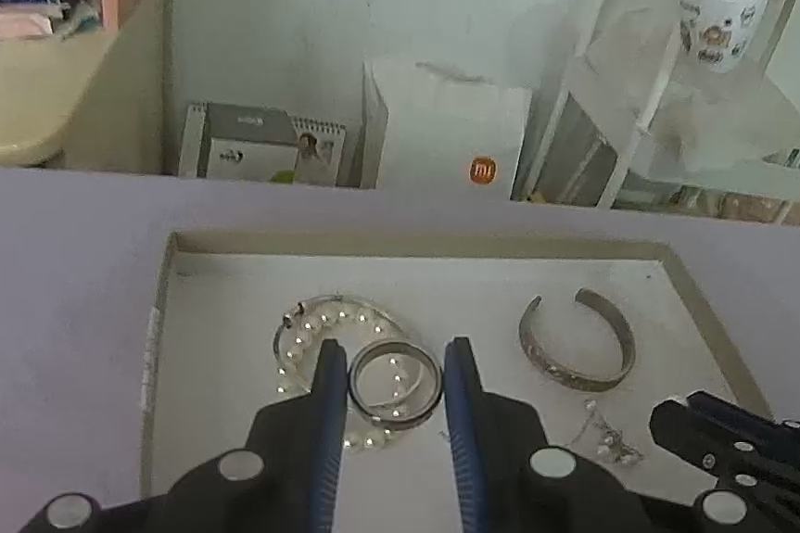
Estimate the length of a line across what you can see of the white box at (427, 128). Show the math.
Actual size ≈ 23.2 cm
Opposite edges: (365, 121), (521, 139)
Size in pixels = sqrt((521 - 365)^2 + (139 - 121)^2) = 157 px
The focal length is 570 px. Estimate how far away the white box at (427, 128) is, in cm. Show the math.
Distance = focal length * actual size / size in pixels = 570 * 23.2 / 157 = 84.2 cm
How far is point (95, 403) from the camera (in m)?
0.21
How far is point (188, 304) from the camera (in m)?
0.25
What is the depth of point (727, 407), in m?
0.18
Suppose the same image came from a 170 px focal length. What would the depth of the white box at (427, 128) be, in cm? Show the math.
Distance = focal length * actual size / size in pixels = 170 * 23.2 / 157 = 25.1 cm
